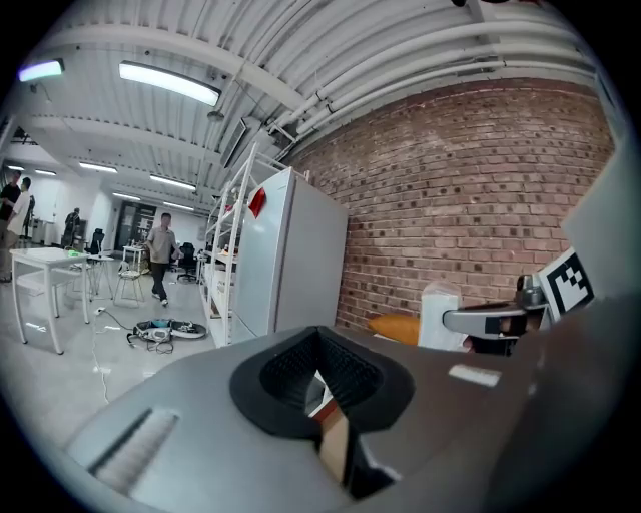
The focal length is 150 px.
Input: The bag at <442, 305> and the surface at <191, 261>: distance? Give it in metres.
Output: My estimate is 5.904 m.
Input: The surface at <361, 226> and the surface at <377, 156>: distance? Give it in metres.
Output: My estimate is 0.586 m.
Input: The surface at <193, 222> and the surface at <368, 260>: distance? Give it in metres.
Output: My estimate is 5.712 m.
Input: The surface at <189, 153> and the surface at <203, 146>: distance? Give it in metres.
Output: My estimate is 0.293 m.
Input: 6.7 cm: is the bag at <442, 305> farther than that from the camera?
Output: yes
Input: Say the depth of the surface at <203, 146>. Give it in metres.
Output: Maybe 2.072 m.
